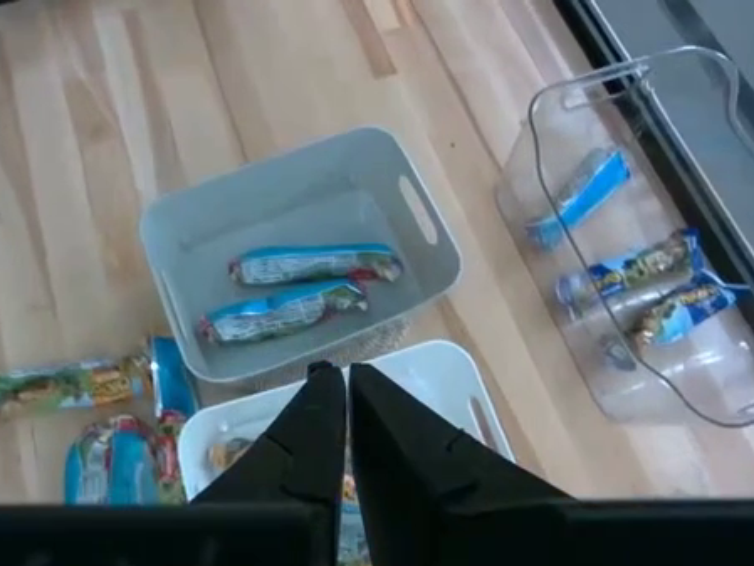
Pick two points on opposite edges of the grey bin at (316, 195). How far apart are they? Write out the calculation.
Real size ≈ 20.1 cm
Edges: (164, 306), (431, 205)
Apparent size = √((431 - 164)² + (306 - 205)²) = 285 px
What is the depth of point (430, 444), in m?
0.071
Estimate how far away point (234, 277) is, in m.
0.424
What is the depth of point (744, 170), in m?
0.466
